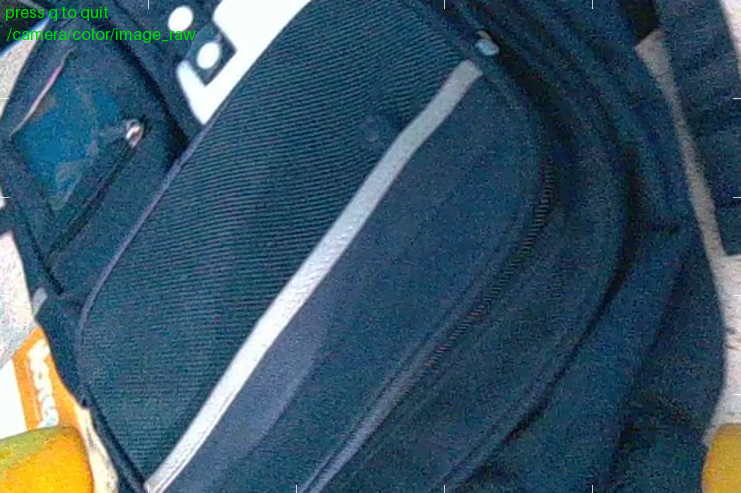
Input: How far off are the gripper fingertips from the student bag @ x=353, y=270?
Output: Around 0.137m to the student bag @ x=353, y=270.
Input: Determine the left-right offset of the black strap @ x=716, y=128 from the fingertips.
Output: Roughly 0.121m to the right.
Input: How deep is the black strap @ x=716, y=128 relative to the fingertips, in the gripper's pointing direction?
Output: The black strap @ x=716, y=128: 0.154m.
